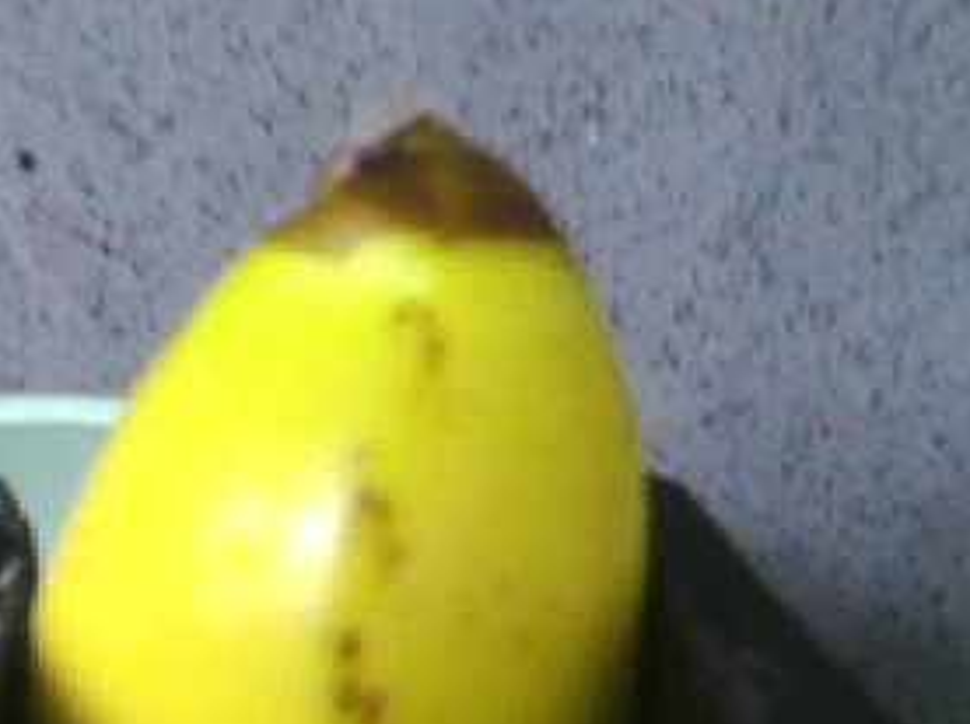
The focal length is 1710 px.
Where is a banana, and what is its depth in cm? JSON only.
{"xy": [337, 613], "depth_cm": 8.7}
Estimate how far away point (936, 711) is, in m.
0.27
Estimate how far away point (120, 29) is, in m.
0.35
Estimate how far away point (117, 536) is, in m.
0.10
